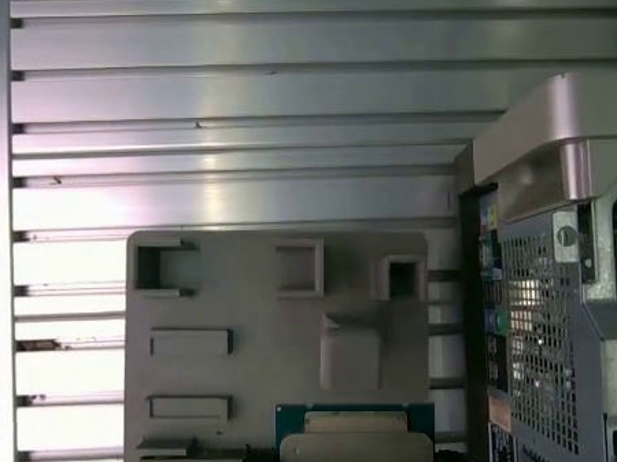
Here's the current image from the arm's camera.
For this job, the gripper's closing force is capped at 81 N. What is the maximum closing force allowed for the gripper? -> 81 N
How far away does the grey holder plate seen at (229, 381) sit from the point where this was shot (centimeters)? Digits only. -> 38.1
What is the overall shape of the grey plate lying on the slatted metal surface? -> It is roughly rectangular with rounded corners.
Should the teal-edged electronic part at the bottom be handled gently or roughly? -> Gently
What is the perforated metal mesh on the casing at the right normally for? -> Letting air through for cooling
